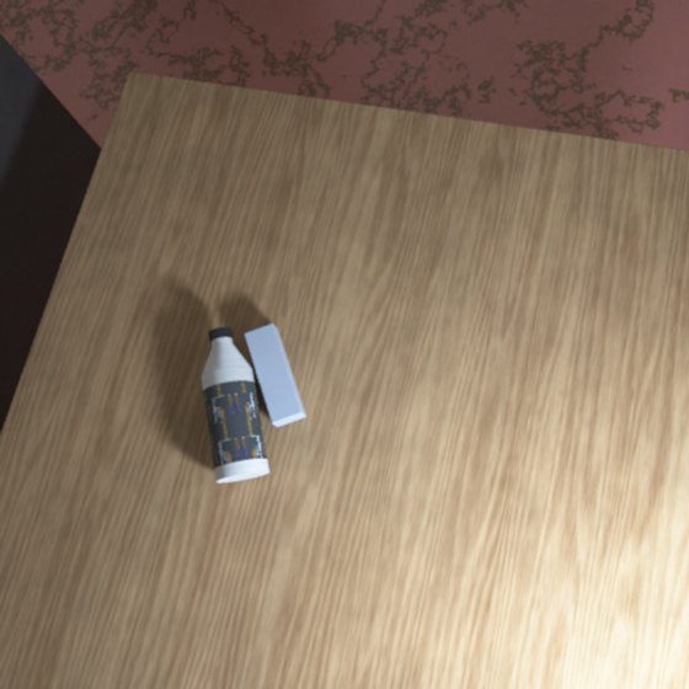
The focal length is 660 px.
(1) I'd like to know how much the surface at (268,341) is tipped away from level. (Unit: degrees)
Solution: 0
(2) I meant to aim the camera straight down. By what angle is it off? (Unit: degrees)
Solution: 16
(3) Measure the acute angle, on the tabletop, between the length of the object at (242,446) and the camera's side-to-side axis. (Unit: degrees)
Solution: 79
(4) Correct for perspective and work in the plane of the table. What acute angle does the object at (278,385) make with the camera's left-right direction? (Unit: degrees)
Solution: 71
